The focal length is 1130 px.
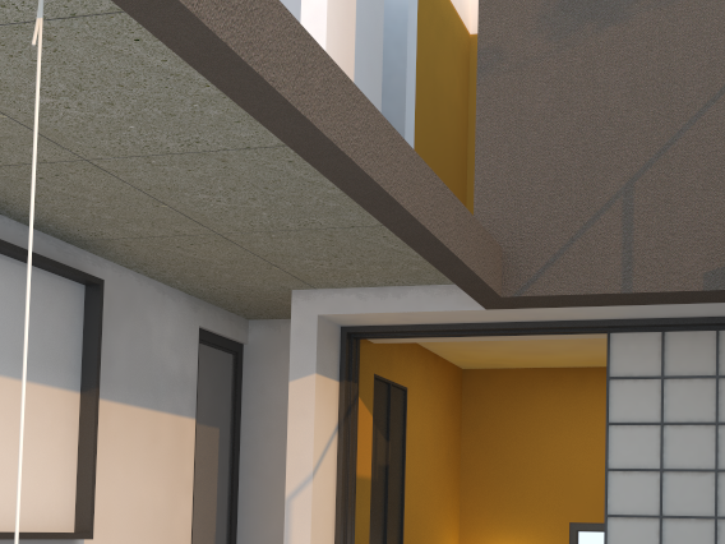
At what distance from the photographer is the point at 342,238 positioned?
17.7 ft

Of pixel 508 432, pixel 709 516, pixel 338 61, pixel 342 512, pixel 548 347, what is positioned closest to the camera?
pixel 709 516

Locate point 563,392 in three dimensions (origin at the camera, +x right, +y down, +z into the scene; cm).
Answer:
(163, 96, 906)

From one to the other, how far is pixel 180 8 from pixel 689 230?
3.41 meters

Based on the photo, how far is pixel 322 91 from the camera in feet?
11.8

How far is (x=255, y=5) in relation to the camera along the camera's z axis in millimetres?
3191

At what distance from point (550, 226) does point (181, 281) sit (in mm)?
2086

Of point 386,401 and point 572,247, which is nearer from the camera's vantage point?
point 572,247

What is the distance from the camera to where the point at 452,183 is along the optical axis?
932 cm

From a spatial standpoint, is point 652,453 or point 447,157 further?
point 447,157

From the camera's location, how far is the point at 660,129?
5.72m

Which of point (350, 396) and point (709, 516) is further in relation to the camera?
point (350, 396)

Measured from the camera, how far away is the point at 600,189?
18.9 ft

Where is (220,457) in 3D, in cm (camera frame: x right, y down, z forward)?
(-90, 117, 713)

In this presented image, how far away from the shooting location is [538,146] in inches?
233

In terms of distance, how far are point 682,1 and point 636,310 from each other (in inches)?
61.3

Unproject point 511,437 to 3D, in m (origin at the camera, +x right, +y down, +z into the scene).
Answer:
(1.21, 1.34, 9.13)

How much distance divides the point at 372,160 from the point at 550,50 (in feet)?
7.66

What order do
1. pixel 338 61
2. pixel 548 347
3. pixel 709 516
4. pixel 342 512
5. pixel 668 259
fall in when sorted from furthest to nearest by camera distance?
pixel 548 347
pixel 338 61
pixel 342 512
pixel 709 516
pixel 668 259

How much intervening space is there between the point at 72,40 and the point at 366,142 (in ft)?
3.34

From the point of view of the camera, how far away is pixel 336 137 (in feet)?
12.1

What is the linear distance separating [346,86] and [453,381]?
5565 millimetres

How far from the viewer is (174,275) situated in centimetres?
631
